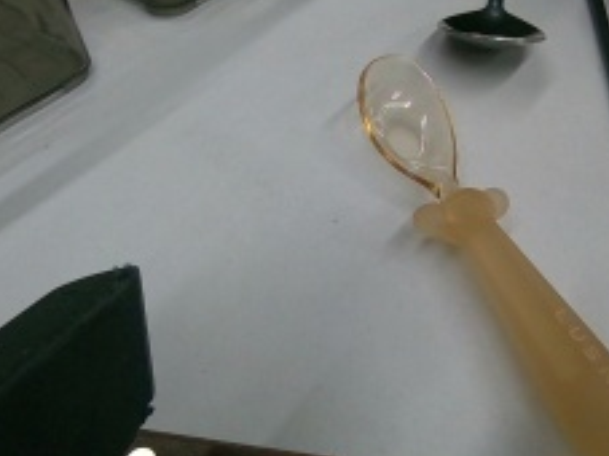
- Depth of the translucent peach plastic spoon near (524, 296) from the viewer, in cm? No need to be exact. Digits only.
= 13
- Which is farther out, the surface at (449, 417) or the surface at (122, 111)?
= surface at (122, 111)
- Judge whether the surface at (173, 143) lies more than 8 centimeters away from the camera. (Y/N)
= Y.
